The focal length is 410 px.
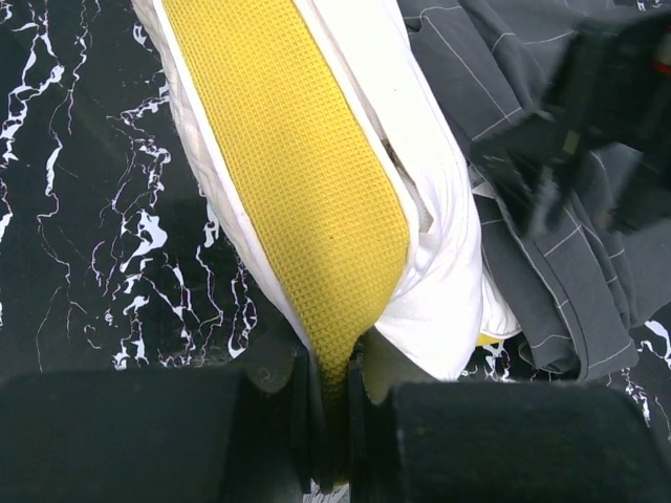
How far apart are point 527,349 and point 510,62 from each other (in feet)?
0.80

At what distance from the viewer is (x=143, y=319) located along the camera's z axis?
0.34 metres

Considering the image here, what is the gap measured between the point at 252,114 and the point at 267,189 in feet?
0.07

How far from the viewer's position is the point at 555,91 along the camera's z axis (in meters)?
0.17

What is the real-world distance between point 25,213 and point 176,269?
0.463 ft

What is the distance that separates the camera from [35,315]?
0.33 m

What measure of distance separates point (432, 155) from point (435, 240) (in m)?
0.03

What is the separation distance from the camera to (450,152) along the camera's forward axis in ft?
0.41

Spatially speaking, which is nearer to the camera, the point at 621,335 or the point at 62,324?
the point at 621,335

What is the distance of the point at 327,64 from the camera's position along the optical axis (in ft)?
0.37

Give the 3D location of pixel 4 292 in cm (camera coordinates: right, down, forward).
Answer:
(-27.3, 3.1, 33.2)

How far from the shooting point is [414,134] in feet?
0.39

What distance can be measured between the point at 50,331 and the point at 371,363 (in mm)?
345

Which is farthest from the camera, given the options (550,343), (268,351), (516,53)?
(516,53)

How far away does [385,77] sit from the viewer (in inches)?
4.73

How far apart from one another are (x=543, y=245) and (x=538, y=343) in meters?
0.07

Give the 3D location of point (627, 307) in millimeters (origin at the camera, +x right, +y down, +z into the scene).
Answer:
(224, 40, 312)

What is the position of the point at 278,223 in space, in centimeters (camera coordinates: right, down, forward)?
(-1.5, -0.8, 10.4)

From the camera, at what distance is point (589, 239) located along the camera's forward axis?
0.30 m

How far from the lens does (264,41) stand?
0.367 feet

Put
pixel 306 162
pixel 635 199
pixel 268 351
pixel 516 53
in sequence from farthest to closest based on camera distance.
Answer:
1. pixel 516 53
2. pixel 635 199
3. pixel 306 162
4. pixel 268 351

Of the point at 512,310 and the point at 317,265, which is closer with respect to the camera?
the point at 317,265
